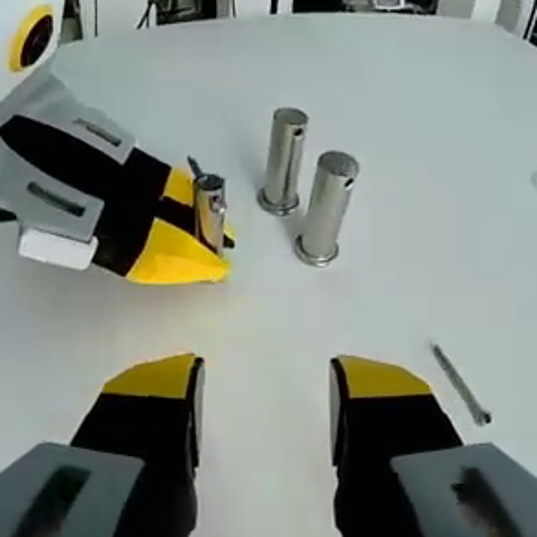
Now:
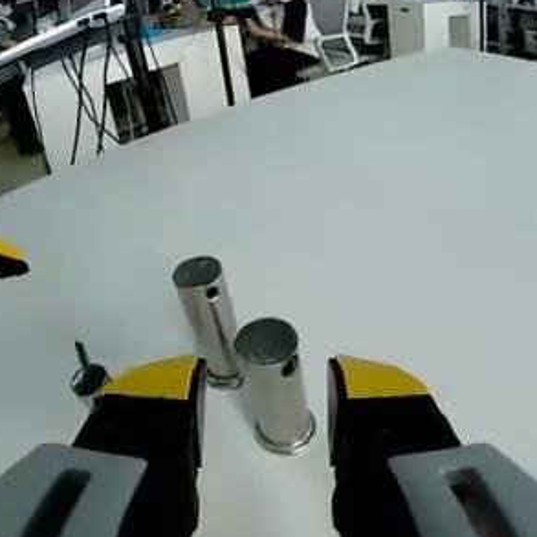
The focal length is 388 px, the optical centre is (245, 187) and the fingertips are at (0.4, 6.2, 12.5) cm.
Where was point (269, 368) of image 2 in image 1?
[337, 178]
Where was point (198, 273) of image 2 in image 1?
[290, 117]
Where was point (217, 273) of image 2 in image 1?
[303, 121]
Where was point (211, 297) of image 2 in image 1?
[296, 136]
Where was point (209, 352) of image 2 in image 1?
[275, 180]
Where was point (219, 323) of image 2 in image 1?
[291, 160]
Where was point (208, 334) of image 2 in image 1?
[281, 163]
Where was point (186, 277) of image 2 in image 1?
[283, 115]
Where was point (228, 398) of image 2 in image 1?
[276, 224]
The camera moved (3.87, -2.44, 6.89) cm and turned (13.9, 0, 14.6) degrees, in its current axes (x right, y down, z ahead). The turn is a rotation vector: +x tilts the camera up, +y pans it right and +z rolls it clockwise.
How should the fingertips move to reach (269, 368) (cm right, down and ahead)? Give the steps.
In image 1: (337, 178)
Lens distortion: too large to triangulate
Depth ≈ 10.3 cm
Right of the camera ≈ 0.7 cm
Down from the camera ≈ 5.2 cm
From the fingertips = (right, down, depth) − fingertips = (0.7, 5.2, 10.3) − (0.4, 6.2, 12.5) = (0.3, -1.0, -2.2) cm
Between the fingers? yes
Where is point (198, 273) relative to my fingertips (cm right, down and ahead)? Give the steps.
In image 1: (290, 117)
Lens distortion: small
Corrected for the turn = (290, 117) rotated by (-13.9, 0, -14.6) degrees = (282, 202)
Shift in x = 282 − 198 = 84 px
Pixels from centre = 282 − 245 = 37 px
Depth = (focal length × move right − pixels from centre × move ahead) / shift = (388 × 3.87 − 37 × 6.89) / 84 = (1501.56 − 254.93) / 84 = 1246.63 / 84 = 14.8 cm
Right of the camera = (x − centre x) × depth / focal length = (198 − 245) × 14.8 / 388 = -1.8 cm
Down from the camera = (y − centre y) × depth / focal length = (273 − 187) × 14.8 / 388 = 3.3 cm
From the fingertips = (right, down, depth) − fingertips = (-1.8, 3.3, 14.8) − (0.4, 6.2, 12.5) = (-2.2, -2.9, 2.3) cm
Between the fingers? no
